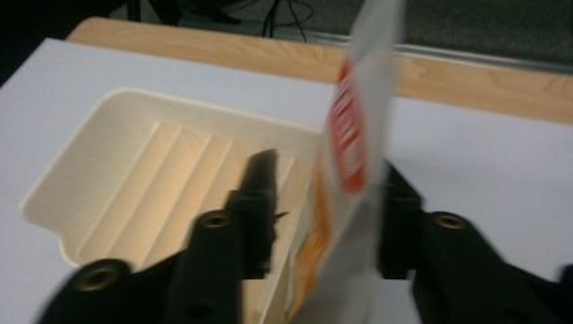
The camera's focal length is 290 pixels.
Measured from the camera, the tray located at (122, 182) is 240 millimeters away.
Taking depth into account, the tray located at (122, 182) and the spot at (565, 176) are 370 millimeters apart.
Judging by eye, the spot at (115, 180) is 253 millimeters from the camera.
Between the spot at (414, 30) and the spot at (429, 219), the one that lies farther from the camera is the spot at (414, 30).
The spot at (492, 234) is at a depth of 234 millimeters.
The camera is separated from the spot at (565, 176) by 245 millimeters.
Judging by eye, the spot at (441, 27) is 1212 millimeters from the camera.
The camera sees the spot at (464, 308) at a depth of 51 millimeters.
